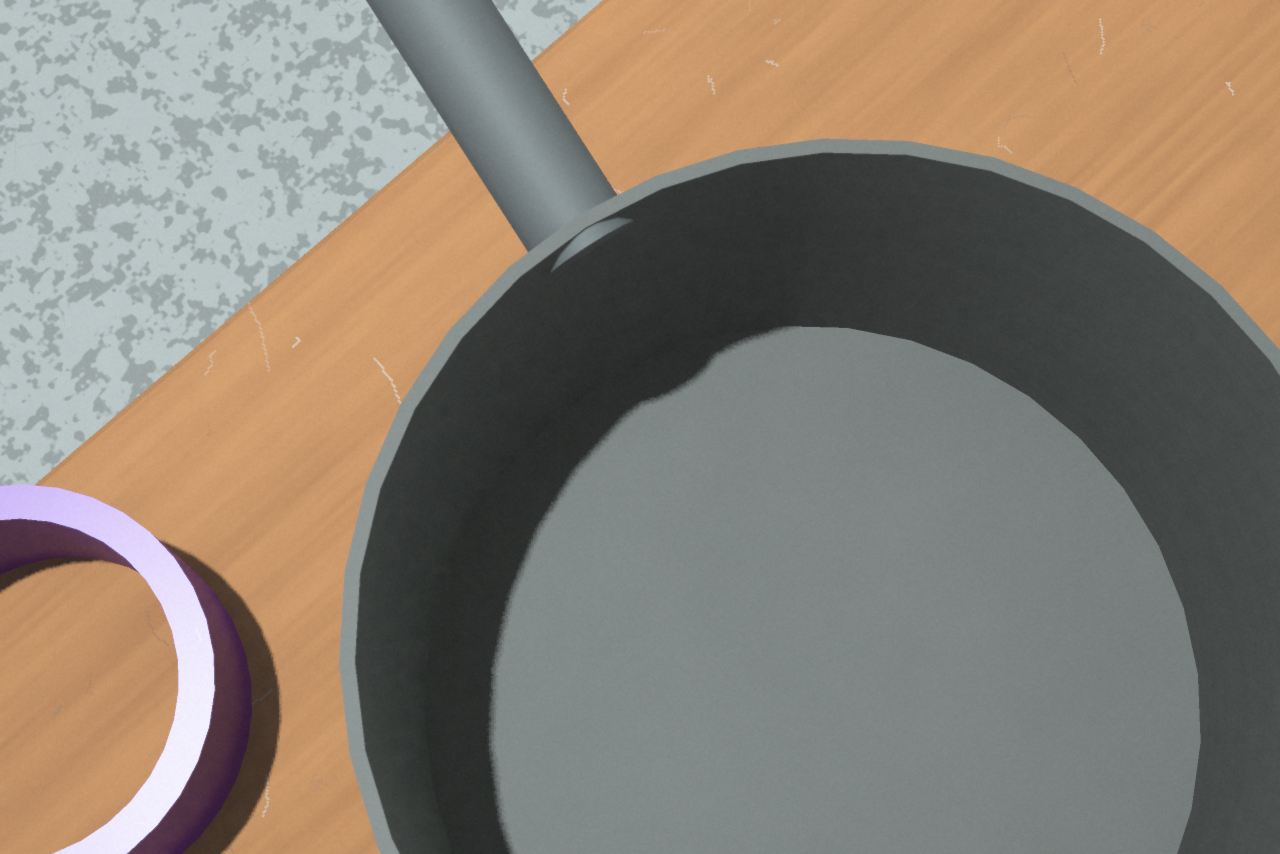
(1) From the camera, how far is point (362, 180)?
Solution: Approx. 127.7 centimeters
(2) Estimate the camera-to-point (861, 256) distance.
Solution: Approx. 47.2 centimeters
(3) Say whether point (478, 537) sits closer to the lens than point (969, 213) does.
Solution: No
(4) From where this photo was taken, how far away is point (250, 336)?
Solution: Approx. 52.4 centimeters
